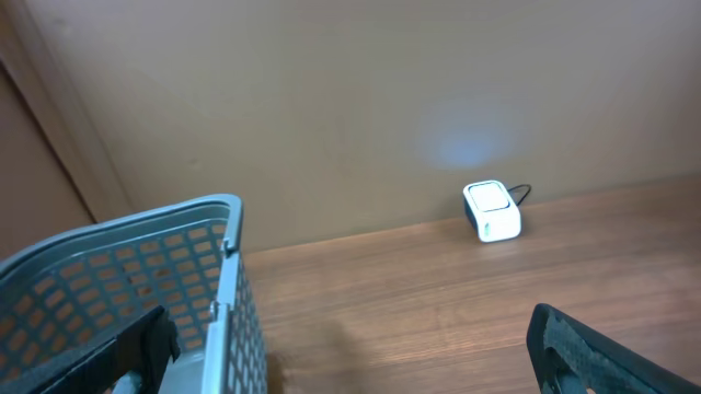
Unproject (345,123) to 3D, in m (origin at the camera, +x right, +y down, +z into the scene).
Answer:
(-0.012, -0.164, 0.776)

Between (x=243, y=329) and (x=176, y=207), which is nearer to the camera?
(x=243, y=329)

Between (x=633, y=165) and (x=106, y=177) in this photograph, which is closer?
(x=106, y=177)

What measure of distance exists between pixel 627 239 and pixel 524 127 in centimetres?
30.2

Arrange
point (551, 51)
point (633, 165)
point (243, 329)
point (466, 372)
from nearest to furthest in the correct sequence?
point (243, 329) → point (466, 372) → point (551, 51) → point (633, 165)

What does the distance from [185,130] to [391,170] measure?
0.465 metres

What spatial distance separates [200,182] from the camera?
0.820 metres

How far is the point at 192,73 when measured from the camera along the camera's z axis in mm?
716

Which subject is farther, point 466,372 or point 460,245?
point 460,245

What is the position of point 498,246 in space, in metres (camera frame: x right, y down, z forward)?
(0.307, 0.101, 0.736)

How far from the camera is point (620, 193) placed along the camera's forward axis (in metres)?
0.825

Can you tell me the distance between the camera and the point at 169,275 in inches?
20.75

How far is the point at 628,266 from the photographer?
2.032ft

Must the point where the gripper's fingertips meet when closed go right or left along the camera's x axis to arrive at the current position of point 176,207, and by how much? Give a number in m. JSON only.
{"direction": "left", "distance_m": 0.246}

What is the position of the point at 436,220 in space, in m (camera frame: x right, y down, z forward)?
(0.210, 0.055, 0.873)

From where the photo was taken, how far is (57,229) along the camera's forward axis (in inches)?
24.87

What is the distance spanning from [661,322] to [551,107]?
465mm

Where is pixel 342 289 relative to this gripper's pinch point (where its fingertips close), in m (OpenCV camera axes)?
(-0.016, 0.148, 0.612)

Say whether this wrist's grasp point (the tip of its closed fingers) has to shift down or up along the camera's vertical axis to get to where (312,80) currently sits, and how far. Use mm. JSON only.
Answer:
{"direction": "up", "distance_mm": 277}

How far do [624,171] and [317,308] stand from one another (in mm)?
793

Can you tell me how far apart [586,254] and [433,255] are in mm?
286

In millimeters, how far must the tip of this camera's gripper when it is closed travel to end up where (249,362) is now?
354

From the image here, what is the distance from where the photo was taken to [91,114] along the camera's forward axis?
74.1cm

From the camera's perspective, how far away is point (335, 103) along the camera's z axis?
2.484ft

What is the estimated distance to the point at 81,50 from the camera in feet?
2.254

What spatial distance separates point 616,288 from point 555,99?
16.22 inches

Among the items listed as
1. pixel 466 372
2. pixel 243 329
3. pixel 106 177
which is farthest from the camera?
pixel 106 177
